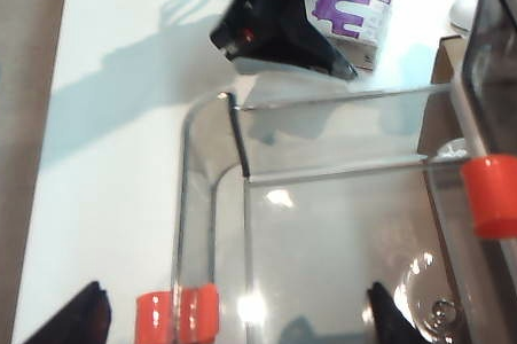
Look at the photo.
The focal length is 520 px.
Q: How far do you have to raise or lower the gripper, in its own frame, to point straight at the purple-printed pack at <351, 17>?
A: down: 5.7 cm
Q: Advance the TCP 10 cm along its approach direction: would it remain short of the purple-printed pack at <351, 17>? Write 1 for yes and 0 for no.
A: 1
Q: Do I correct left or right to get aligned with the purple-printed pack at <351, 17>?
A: right
